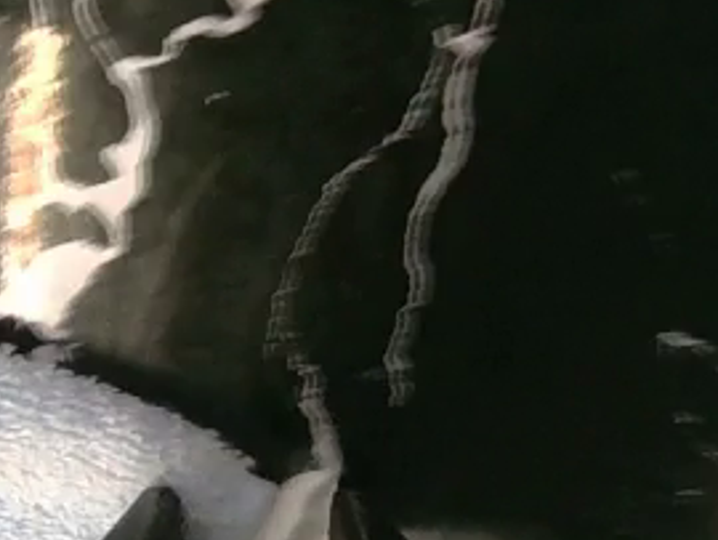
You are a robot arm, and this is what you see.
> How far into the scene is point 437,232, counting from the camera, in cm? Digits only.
13.7
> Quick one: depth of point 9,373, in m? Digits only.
0.150
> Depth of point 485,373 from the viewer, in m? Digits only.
0.142
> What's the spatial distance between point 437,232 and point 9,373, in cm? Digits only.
6.6
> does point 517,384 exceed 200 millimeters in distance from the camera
No
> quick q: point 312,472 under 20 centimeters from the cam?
Yes
